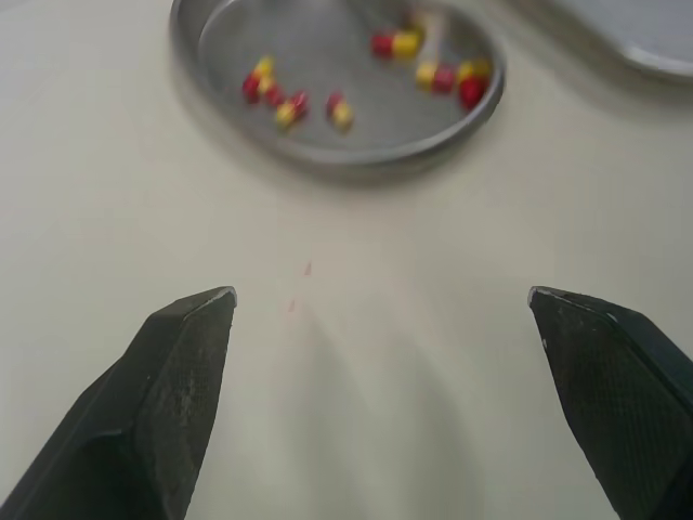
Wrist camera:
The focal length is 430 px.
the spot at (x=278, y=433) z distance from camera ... 14.2 cm
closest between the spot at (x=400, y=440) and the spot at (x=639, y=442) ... the spot at (x=639, y=442)
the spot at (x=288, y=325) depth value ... 16.0 cm
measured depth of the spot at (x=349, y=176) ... 18.5 cm
